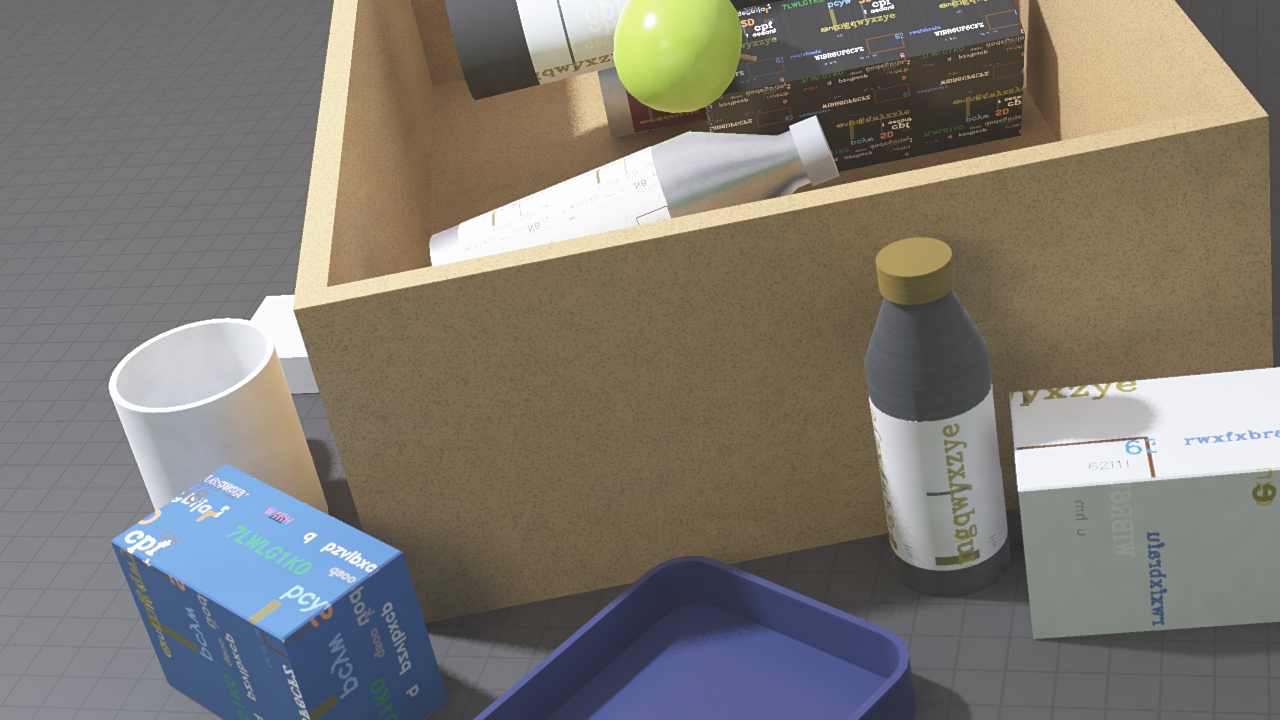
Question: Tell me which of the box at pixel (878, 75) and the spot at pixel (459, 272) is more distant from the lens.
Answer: The box at pixel (878, 75) is more distant.

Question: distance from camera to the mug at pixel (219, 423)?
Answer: It's about 92.1 centimetres away.

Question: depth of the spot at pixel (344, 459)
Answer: Roughly 86.1 centimetres.

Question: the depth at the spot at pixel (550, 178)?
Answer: The spot at pixel (550, 178) sits about 125.5 centimetres away.

